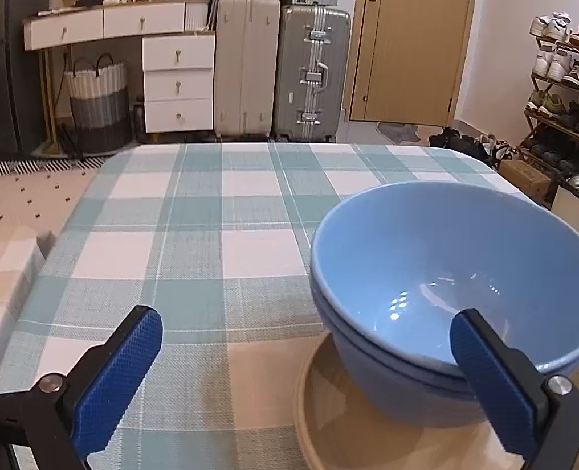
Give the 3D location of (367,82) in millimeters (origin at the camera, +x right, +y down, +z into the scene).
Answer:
(661, -1291, 2717)

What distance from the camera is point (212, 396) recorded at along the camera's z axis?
0.829ft

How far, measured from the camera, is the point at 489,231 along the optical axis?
243 mm

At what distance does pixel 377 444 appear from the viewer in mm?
198

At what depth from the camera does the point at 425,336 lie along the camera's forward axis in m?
0.225

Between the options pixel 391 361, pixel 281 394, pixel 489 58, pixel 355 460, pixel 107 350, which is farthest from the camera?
pixel 489 58

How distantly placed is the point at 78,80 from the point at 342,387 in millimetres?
2075

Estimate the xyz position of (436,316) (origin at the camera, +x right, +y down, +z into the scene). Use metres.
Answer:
(0.107, 0.062, 0.238)

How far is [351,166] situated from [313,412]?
0.504 meters

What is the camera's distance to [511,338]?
20.1 centimetres

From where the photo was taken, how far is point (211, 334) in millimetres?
306

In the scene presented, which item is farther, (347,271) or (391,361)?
(347,271)

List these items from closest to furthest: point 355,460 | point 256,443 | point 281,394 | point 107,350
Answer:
point 107,350 → point 355,460 → point 256,443 → point 281,394

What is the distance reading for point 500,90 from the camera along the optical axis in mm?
2433

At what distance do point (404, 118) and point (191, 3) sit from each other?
7.093ft

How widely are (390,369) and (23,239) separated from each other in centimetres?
67.6

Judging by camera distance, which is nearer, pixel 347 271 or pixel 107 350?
pixel 107 350

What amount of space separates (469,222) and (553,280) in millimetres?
85

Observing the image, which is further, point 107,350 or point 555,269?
point 555,269

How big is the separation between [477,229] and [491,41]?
320.2 cm

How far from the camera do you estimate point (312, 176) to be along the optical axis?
600mm

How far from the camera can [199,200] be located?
0.503 metres

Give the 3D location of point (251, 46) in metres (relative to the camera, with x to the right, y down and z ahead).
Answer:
(-0.221, -1.044, 1.741)
